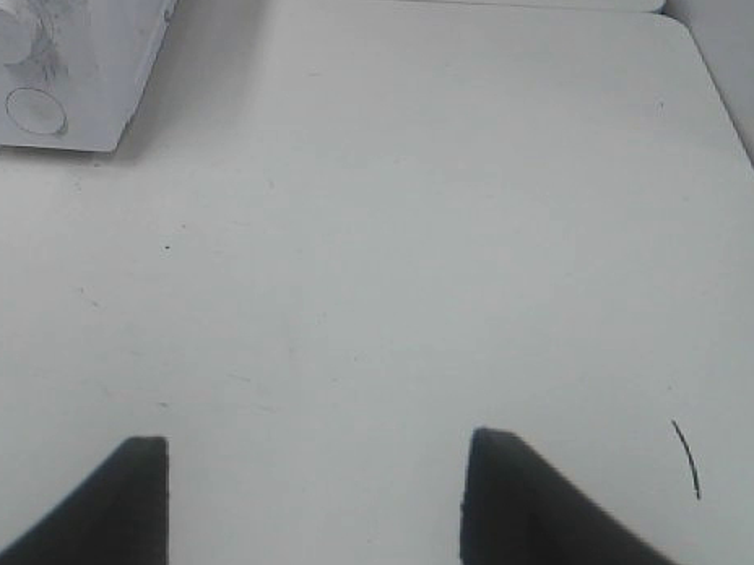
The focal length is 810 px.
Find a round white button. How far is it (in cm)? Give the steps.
Location: (31, 107)
Edges: (7, 111), (64, 111)
Span in the image = 64 − 7 = 57 px
Real span ≈ 3.6 cm
Depth = focal length × real span / span in the image = 810 × 3.6 / 57 = 51.2 cm
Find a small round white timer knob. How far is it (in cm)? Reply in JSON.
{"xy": [2, 20], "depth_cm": 44.0}
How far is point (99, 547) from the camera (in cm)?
8.5
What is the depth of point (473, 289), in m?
0.480
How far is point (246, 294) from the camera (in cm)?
47.4
